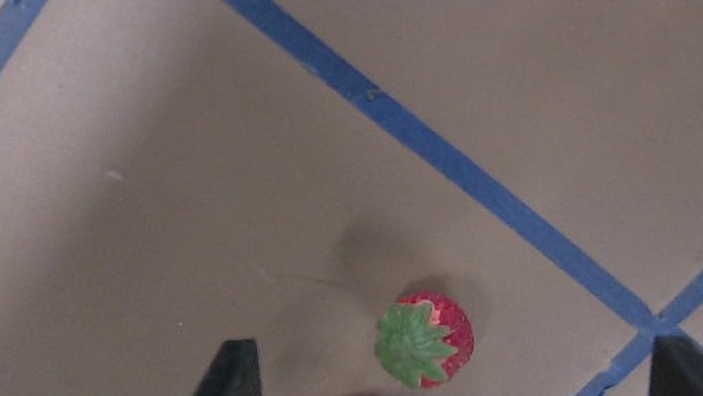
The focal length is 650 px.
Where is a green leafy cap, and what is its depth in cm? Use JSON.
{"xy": [411, 346], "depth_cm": 21.0}
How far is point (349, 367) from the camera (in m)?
0.242
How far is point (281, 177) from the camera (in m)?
0.218
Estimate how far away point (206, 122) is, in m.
0.211
